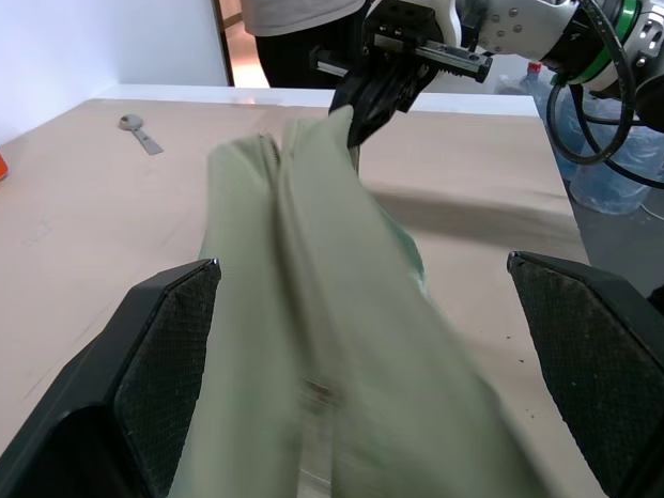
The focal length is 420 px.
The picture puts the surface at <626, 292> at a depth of 7cm.
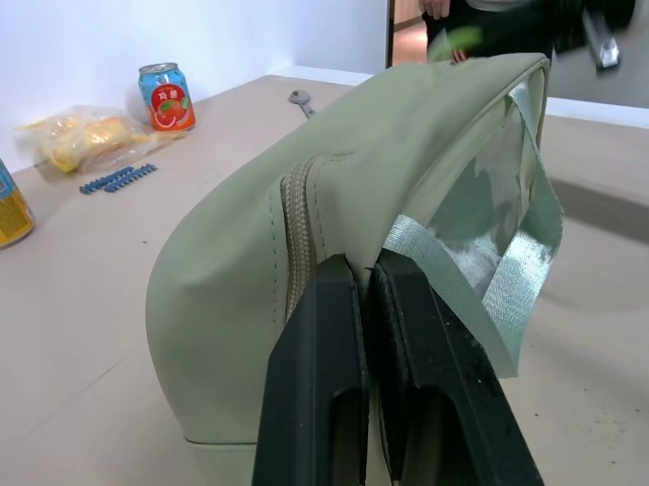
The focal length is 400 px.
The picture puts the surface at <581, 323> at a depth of 26cm.
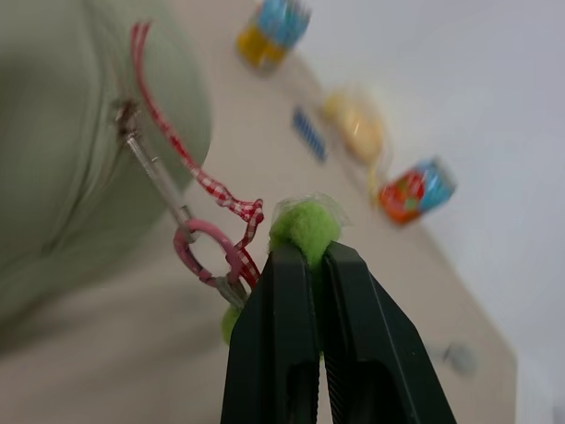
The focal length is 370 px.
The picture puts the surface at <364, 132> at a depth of 50cm.
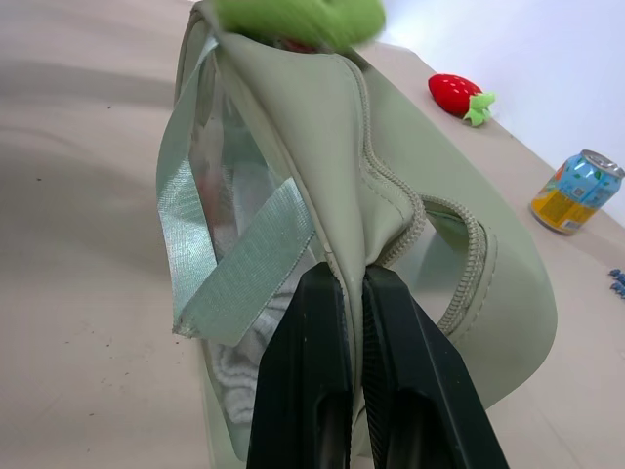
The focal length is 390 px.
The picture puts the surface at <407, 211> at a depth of 10cm.
